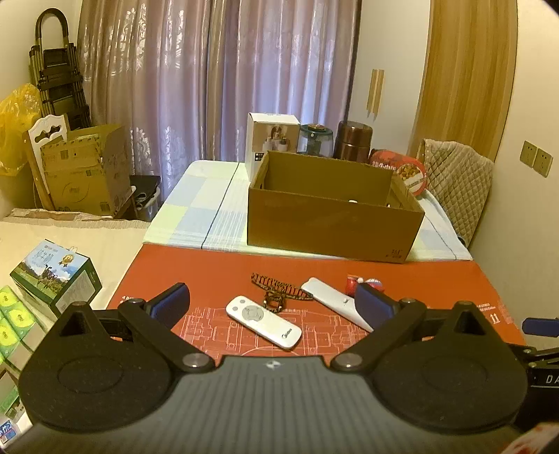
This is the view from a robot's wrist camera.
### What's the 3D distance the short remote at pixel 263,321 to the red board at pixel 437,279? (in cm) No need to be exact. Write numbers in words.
Thirty-eight centimetres.

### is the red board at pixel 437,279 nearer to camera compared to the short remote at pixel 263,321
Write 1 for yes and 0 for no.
0

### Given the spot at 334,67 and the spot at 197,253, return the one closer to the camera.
The spot at 197,253.

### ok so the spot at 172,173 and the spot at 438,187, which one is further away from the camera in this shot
The spot at 172,173.

